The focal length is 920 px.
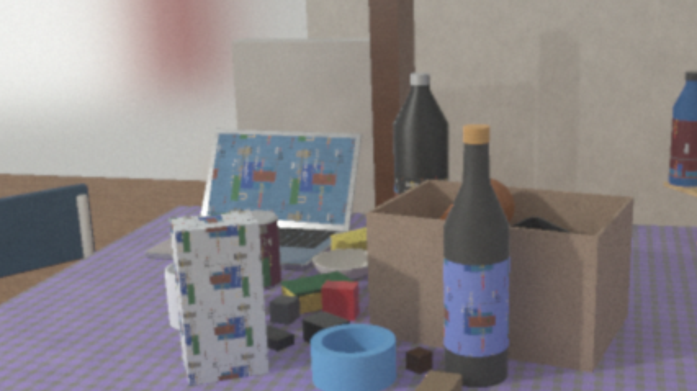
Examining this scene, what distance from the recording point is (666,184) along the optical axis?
1573 mm

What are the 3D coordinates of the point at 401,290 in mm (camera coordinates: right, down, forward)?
(69, 123, 1181)

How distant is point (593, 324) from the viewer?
3.497ft

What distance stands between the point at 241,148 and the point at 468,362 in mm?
855

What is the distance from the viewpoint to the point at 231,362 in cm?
110.5

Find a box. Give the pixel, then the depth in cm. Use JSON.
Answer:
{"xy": [220, 296], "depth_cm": 108.2}

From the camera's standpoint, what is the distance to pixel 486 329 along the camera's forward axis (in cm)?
103.9

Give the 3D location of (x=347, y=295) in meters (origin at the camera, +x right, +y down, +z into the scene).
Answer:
(-0.001, 0.138, 1.269)

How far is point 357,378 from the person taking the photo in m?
1.05

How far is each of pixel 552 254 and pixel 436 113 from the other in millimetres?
413

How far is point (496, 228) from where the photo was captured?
101.6cm

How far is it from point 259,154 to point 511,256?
776 mm

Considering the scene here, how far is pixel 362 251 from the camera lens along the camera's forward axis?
1.50 metres

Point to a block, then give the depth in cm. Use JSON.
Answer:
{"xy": [341, 298], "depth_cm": 127.3}

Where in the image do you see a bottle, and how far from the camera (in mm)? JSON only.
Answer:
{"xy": [476, 272], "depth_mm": 1022}

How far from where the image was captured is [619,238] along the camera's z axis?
114.7cm
